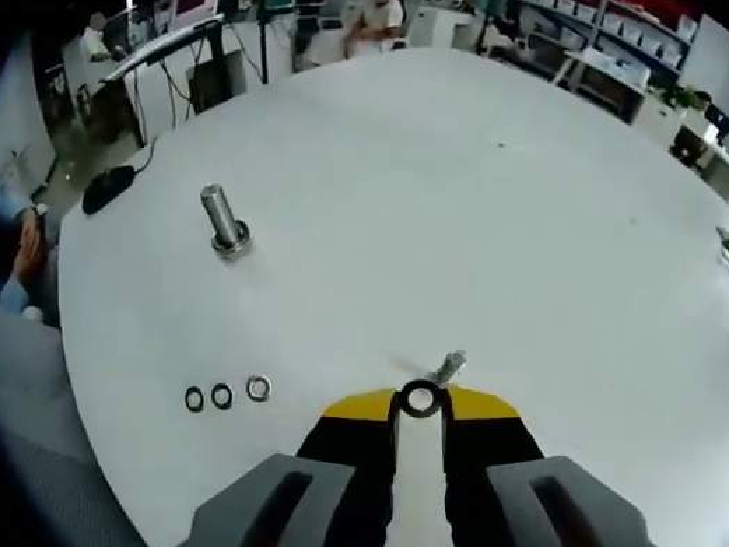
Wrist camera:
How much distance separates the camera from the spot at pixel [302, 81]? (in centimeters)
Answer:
49.8 centimeters
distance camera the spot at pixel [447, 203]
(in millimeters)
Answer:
275 millimeters
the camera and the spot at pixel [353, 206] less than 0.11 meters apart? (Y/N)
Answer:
N
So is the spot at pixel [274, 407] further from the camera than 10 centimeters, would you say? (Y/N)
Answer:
Y
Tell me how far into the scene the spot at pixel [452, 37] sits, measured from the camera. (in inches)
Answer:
97.3 inches
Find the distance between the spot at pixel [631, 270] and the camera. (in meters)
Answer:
0.221 meters
